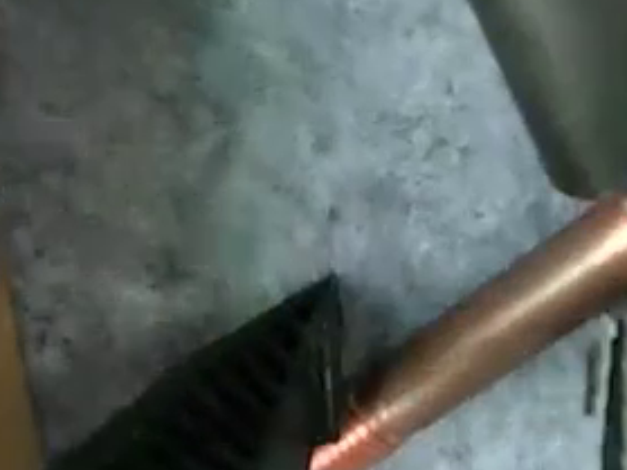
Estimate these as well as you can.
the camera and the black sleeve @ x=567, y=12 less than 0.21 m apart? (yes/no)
Yes.
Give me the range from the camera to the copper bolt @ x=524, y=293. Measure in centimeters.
Approx. 11.0 cm.
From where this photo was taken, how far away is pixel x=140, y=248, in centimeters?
Approx. 12.0 cm.
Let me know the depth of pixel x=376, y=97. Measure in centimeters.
Approx. 11.0 cm.
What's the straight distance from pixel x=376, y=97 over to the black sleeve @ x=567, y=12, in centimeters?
Approx. 2.6 cm.
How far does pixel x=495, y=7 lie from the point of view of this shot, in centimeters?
Approx. 9.3 cm.
